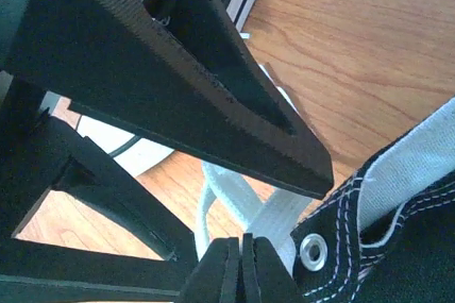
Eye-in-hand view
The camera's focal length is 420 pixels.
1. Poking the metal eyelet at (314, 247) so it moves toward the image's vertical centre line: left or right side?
right
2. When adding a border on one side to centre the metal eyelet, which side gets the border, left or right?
right
